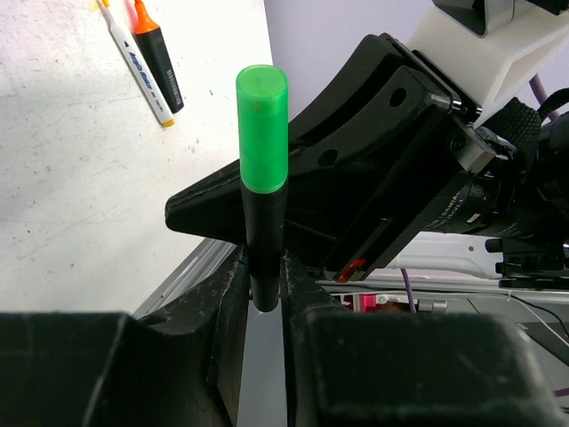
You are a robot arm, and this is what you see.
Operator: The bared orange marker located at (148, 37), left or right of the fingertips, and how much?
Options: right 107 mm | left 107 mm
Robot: left 107 mm
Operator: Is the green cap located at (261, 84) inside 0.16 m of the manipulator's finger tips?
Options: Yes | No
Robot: Yes
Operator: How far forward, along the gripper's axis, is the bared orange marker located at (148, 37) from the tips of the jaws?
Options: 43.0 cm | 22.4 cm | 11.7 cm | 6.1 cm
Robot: 22.4 cm
